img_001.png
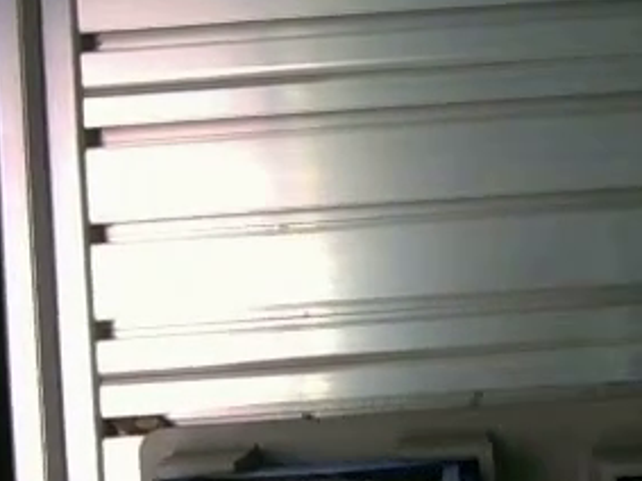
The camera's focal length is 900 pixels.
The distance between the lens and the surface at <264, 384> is 37.2 centimeters.
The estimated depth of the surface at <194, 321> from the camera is 37.8 centimeters.
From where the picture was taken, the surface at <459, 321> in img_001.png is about 36.4 centimeters away.
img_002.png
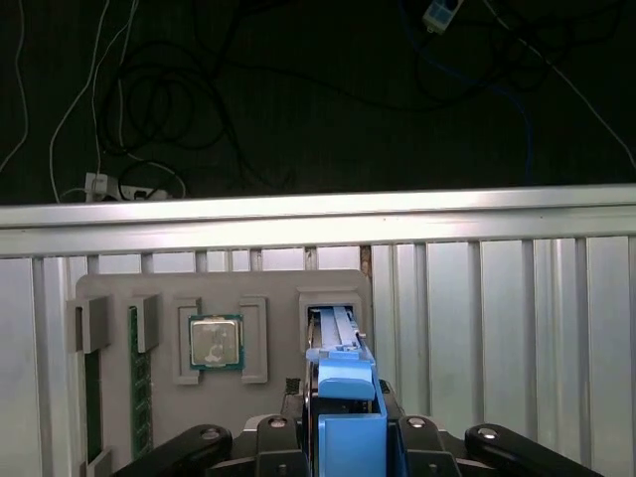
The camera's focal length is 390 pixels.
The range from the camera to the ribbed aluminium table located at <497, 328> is 28.9 centimeters.
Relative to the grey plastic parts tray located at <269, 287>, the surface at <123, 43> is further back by 84.0 centimeters.
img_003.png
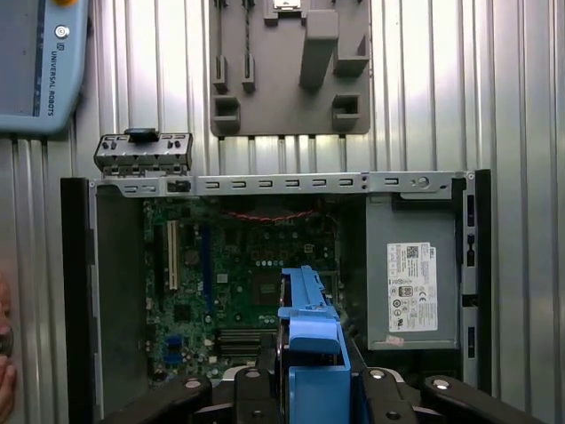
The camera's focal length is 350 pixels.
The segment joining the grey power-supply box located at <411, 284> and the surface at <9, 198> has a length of 51.2 centimeters.
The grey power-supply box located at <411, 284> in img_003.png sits 30.2 centimeters from the camera.
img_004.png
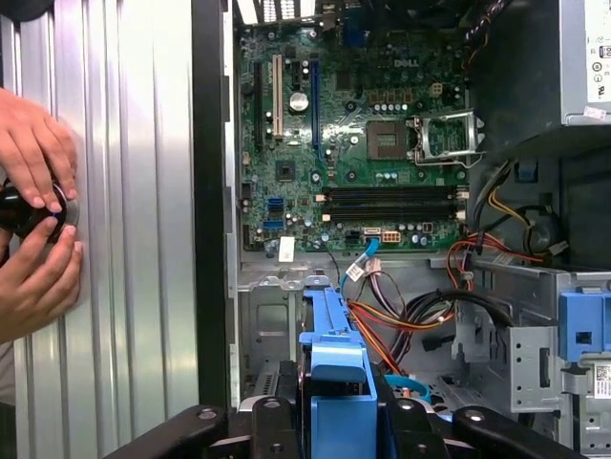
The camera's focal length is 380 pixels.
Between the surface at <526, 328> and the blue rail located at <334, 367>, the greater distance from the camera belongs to the surface at <526, 328>.
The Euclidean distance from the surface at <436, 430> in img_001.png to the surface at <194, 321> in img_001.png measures 10.9 centimeters.
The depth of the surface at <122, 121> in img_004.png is 42.7 centimeters.
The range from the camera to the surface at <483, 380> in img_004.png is 38.1 centimeters.
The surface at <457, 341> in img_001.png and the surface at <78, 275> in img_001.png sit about 15.8 centimeters from each other.
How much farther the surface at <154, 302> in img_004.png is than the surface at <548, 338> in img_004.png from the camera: 16.7 centimeters.
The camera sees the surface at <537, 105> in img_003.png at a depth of 45.5 centimeters.
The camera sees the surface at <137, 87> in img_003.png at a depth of 46.1 centimeters.
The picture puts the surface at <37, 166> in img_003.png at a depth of 46.5 centimeters.
